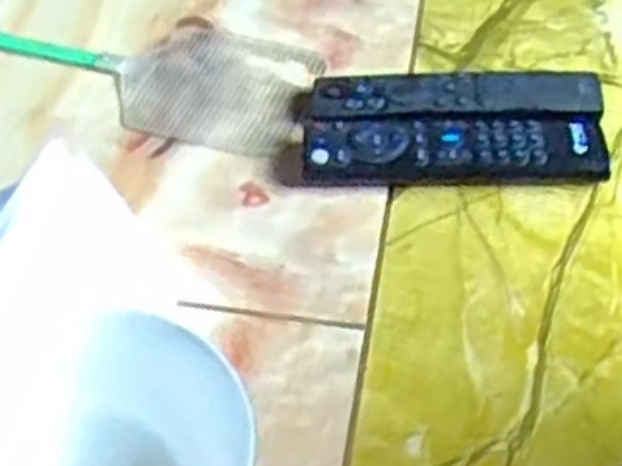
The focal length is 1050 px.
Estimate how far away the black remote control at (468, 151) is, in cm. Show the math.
Edges: (291, 154), (607, 149)
Physical size parallel to the image plane ≈ 17.1 cm
Apparent size = √((607 - 291)² + (154 - 149)²) = 316 px
Depth = focal length × physical size / apparent size = 1050 × 17.1 / 316 = 56.8 cm
